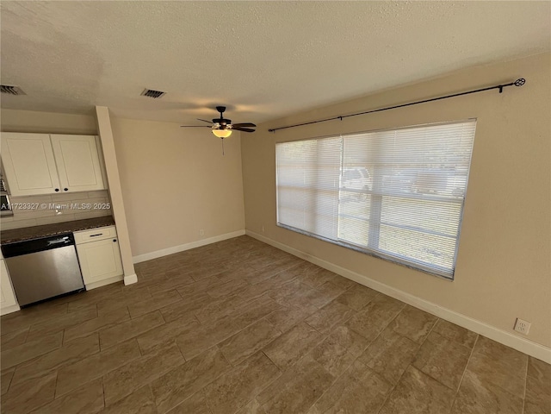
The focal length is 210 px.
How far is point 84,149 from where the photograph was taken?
3221mm

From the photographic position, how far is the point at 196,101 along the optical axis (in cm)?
275

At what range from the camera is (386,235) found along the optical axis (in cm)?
286

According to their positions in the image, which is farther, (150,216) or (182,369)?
(150,216)

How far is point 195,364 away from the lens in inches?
78.1

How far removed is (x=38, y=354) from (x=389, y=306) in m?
3.82

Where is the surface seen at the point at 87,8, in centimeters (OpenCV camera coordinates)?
(-96, -102, 110)

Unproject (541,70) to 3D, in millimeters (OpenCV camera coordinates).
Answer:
(2148, -1100, 1731)

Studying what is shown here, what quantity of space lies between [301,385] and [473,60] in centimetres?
312

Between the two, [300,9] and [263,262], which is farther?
[263,262]

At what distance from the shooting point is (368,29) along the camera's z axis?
1.38 metres

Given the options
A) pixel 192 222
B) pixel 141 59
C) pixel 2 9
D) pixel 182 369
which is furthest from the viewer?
pixel 192 222

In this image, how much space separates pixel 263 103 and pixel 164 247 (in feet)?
11.1

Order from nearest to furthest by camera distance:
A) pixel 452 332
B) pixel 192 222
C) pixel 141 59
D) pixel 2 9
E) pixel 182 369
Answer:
pixel 2 9
pixel 141 59
pixel 182 369
pixel 452 332
pixel 192 222

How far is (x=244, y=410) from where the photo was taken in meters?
1.59

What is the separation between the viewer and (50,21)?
1.20 meters

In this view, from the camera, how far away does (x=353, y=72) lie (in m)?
2.02

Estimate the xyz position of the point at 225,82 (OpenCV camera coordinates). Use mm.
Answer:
(-500, -1256, 2168)

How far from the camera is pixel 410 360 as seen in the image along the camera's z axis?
1.98m

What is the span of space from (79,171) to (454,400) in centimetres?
500

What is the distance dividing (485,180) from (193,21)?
274cm

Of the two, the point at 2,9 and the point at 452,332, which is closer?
the point at 2,9

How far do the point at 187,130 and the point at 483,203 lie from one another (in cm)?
464
